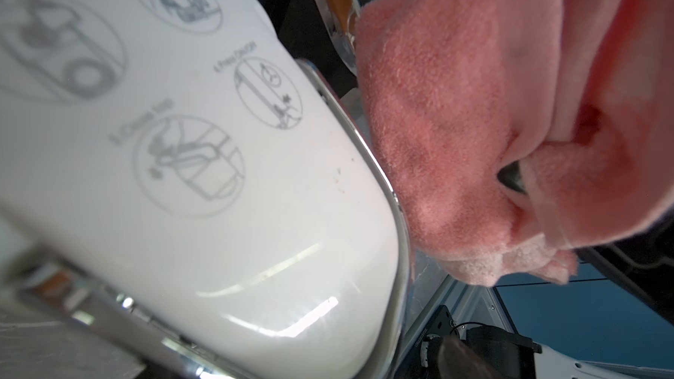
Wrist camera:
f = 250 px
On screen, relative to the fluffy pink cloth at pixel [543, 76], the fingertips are lower.
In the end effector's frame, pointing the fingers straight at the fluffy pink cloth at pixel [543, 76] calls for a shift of 78 millimetres right and 87 millimetres up.
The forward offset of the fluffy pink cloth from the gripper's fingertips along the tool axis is 35 millimetres.
